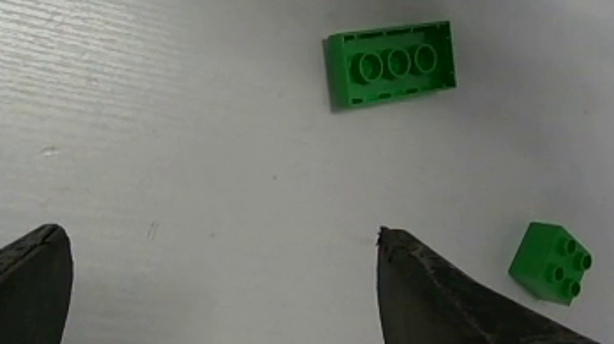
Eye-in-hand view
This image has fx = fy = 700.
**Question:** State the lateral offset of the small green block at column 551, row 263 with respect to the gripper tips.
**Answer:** Close to 16.1 centimeters right.

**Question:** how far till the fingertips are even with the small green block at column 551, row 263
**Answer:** 10.4 centimeters.

